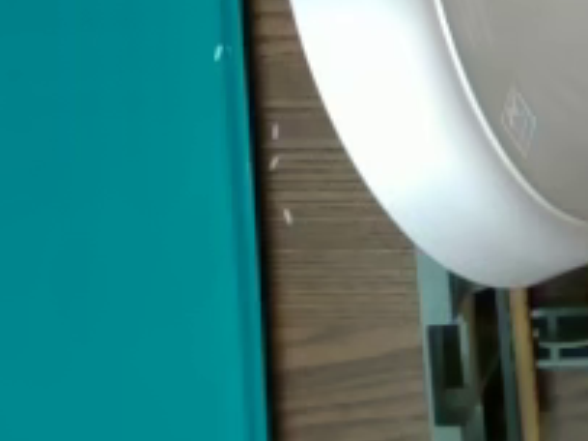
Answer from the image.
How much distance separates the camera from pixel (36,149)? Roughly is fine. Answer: Around 41 centimetres
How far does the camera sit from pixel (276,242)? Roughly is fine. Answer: Around 39 centimetres
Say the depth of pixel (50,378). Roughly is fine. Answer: Around 42 centimetres
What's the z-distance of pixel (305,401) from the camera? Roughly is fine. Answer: Around 39 centimetres
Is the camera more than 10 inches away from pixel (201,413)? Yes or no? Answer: Yes
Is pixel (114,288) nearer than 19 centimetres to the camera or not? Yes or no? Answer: No
